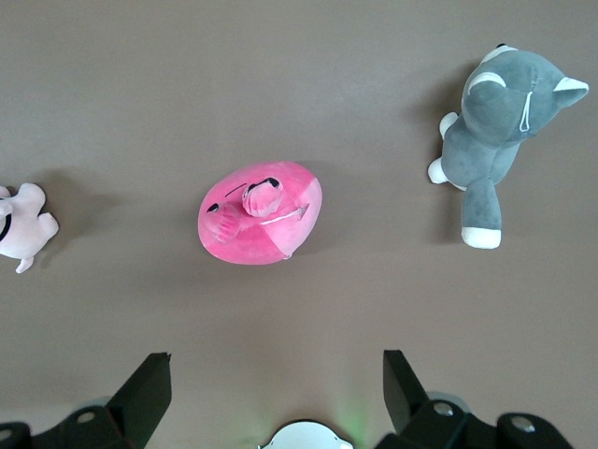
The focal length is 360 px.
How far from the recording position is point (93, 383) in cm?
68.9

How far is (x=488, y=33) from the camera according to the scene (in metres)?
0.544

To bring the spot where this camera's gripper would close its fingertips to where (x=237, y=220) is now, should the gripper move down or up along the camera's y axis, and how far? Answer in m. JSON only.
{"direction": "up", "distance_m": 0.067}

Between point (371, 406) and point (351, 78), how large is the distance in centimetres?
60.0

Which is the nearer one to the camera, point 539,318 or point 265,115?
point 265,115

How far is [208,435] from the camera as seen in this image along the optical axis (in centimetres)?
71.6

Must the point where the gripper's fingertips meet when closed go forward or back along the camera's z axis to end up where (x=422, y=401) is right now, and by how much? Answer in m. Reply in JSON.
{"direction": "back", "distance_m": 0.051}

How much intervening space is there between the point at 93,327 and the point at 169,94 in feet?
1.450

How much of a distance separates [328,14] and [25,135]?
1.704 ft

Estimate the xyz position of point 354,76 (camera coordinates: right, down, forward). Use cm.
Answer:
(8.3, -23.3, 56.0)

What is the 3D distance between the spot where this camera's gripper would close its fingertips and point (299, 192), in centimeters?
33.2

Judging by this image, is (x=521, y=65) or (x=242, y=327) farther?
(x=242, y=327)

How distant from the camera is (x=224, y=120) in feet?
1.892

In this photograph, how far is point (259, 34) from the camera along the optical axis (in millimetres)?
547

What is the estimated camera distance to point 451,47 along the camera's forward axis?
54.9 cm

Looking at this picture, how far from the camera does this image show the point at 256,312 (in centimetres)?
65.5

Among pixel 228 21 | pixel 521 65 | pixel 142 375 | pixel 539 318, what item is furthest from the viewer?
pixel 539 318

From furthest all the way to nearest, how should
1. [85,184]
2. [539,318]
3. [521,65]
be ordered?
[539,318], [85,184], [521,65]

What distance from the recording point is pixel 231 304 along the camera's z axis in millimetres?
651

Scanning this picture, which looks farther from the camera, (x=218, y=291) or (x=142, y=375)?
(x=218, y=291)

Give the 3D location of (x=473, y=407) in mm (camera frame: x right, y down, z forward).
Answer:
(336, 354, 699)

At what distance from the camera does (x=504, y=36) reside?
0.545m

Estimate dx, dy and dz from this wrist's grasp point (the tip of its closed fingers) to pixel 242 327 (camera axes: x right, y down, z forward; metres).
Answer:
(-0.097, 0.127, 0.497)

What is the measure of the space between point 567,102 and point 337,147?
0.304m

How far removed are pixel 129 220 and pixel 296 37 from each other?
0.404 metres

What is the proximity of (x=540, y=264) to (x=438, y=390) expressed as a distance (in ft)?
0.985

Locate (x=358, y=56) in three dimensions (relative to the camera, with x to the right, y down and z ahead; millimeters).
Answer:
(88, -260, 553)
